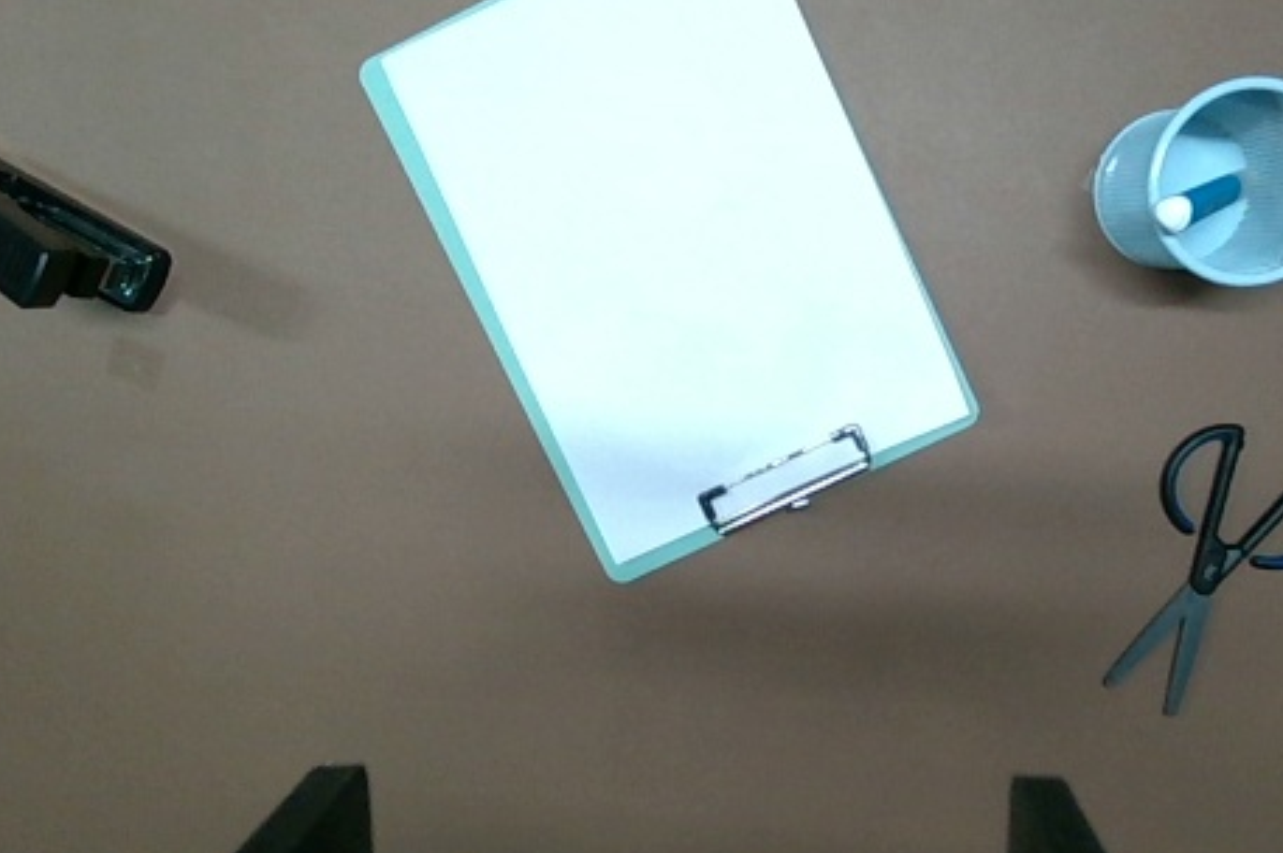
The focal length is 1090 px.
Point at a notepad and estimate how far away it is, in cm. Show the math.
Location: (624, 136)
Endpoints: (486, 329), (859, 146)
Size in pixels = √((859 − 486)² + (329 − 146)²) = 415 px
True size ≈ 22.0 cm
Distance = focal length × true size ÷ size in pixels = 1090 × 22.0 ÷ 415 = 57.8 cm
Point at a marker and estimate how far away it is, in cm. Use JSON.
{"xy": [1177, 211], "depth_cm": 45.7}
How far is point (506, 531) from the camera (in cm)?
59.8
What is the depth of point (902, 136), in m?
0.567
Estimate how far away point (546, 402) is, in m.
0.587
